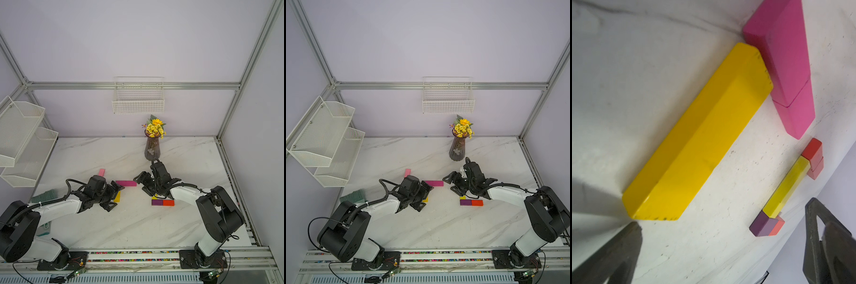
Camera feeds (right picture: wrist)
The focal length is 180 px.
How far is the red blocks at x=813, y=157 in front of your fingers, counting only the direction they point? Roughly 0.147 m
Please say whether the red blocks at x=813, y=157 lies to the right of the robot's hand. Yes
